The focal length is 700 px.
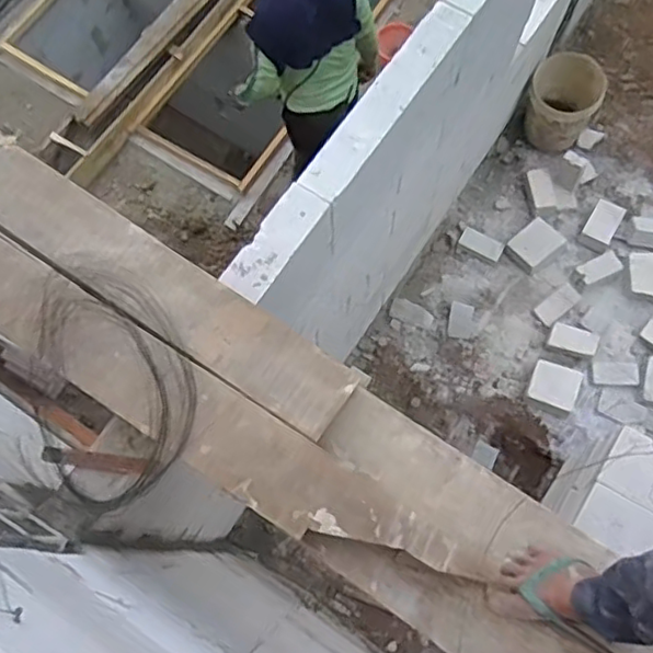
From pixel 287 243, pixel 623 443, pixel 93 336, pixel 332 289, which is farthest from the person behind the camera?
pixel 332 289

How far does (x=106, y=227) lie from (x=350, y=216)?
1.243 metres

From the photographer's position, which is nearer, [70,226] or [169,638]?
[169,638]

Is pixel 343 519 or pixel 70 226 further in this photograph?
pixel 70 226

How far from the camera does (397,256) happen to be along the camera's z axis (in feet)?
8.798

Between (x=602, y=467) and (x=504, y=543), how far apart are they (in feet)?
3.903

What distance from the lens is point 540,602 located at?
1166mm

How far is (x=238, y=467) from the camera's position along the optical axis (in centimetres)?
119.9

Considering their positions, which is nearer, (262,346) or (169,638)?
(169,638)

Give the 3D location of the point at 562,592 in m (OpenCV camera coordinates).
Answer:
(0.399, 0.448, 1.173)

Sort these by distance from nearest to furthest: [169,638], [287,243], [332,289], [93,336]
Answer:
[169,638] → [93,336] → [287,243] → [332,289]

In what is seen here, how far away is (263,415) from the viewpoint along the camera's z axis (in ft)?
4.041

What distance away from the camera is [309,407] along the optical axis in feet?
4.097

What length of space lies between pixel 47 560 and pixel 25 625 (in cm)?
34.3

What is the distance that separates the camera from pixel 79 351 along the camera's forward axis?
4.125 ft

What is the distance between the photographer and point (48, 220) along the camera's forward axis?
4.406 feet

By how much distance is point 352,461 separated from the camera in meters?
1.287

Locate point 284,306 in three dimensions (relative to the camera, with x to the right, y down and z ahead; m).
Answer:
(-0.157, -0.076, 2.592)

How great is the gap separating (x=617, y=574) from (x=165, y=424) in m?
0.743

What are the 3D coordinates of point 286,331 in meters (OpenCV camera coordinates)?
(-0.073, 0.009, 1.277)

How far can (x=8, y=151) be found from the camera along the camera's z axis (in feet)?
4.575

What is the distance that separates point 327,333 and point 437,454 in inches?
55.46

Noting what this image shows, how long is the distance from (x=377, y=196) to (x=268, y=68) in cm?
75.9
